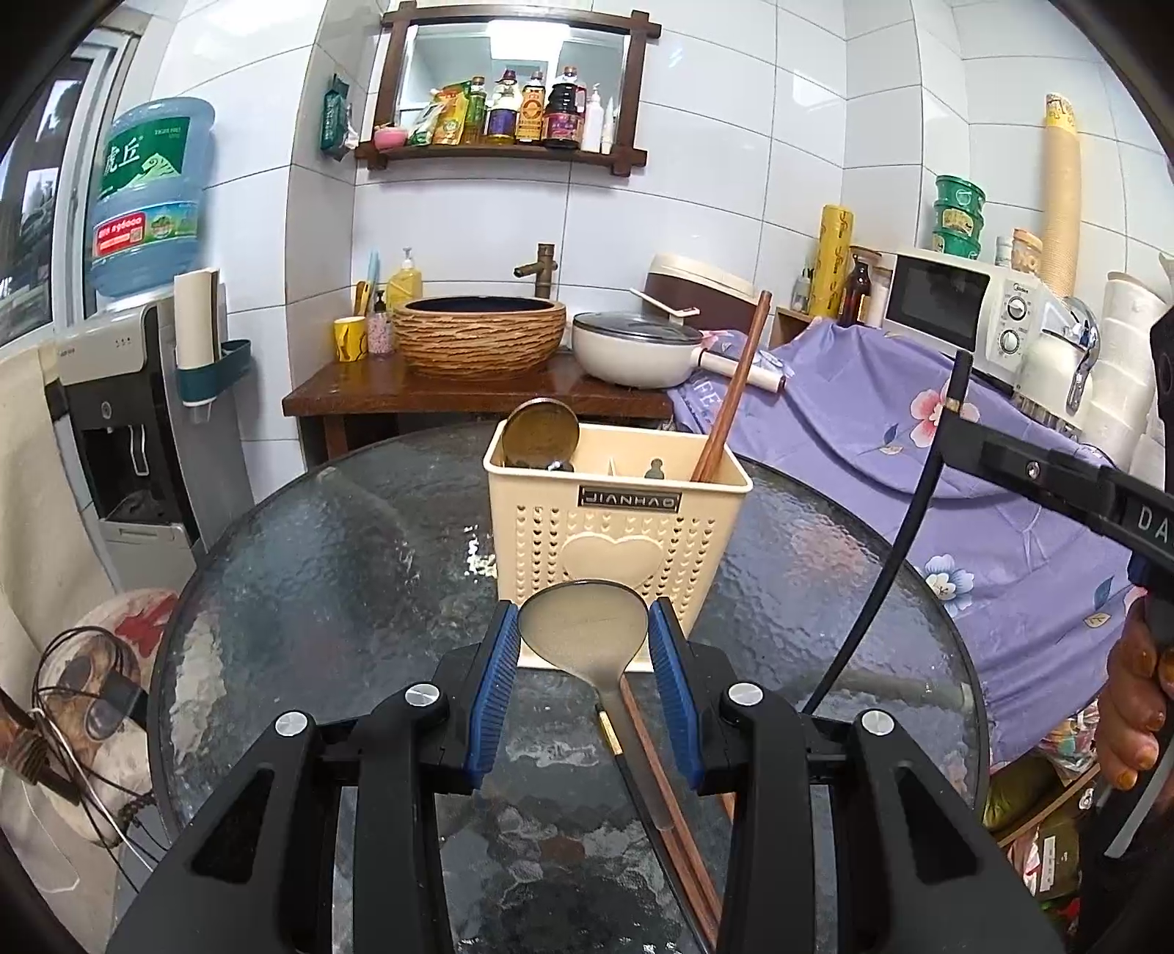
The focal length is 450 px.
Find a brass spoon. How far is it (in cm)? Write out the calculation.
Location: (540, 433)
Endpoints: (502, 433), (579, 433)
Span in the image = 579 - 502 = 77 px
Actual span ≈ 4.6 cm
Depth = focal length * actual span / span in the image = 450 * 4.6 / 77 = 26.9 cm
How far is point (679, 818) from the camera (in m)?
0.201
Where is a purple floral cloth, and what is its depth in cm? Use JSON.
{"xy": [954, 514], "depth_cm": 59.2}
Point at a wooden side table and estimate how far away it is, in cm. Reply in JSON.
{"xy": [441, 389], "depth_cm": 81.4}
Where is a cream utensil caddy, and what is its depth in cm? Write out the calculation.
Location: (617, 528)
Endpoints: (489, 500), (729, 538)
Span in the image = sqrt((729 - 489)^2 + (538 - 500)^2) = 243 px
Actual span ≈ 13.3 cm
Depth = focal length * actual span / span in the image = 450 * 13.3 / 243 = 24.6 cm
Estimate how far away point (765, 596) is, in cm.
38.7
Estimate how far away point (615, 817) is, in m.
0.205
